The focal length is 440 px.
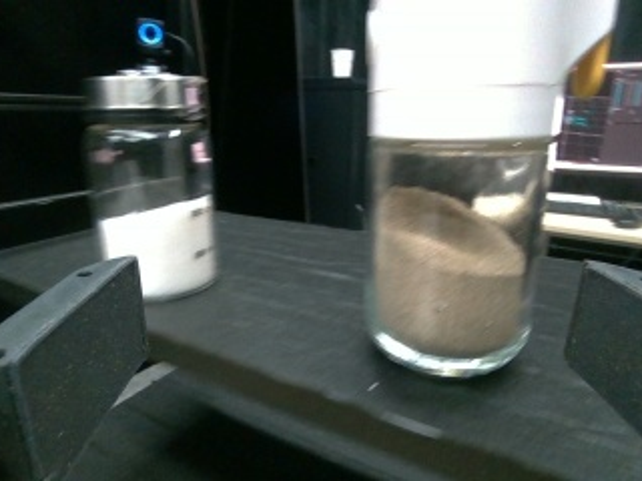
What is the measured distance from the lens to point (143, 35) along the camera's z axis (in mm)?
1152

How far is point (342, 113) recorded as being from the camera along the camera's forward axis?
1.59m

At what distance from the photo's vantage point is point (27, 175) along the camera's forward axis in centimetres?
99.0

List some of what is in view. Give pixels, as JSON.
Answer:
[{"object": "white cap", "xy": [464, 81]}]

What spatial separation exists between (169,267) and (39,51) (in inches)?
40.83

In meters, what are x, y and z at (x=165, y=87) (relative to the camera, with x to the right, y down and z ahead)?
(-0.079, -0.078, 0.219)

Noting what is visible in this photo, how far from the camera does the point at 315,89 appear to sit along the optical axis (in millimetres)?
1546

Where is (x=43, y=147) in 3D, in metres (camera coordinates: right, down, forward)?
(-0.656, -0.220, 1.012)

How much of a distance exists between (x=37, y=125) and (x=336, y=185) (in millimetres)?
983

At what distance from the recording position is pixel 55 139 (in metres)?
1.03

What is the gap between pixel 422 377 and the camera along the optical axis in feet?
0.56

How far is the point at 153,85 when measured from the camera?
21.6 cm

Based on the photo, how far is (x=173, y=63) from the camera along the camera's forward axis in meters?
1.22

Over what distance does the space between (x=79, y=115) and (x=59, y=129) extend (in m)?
0.07

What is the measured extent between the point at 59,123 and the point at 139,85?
1.00 metres
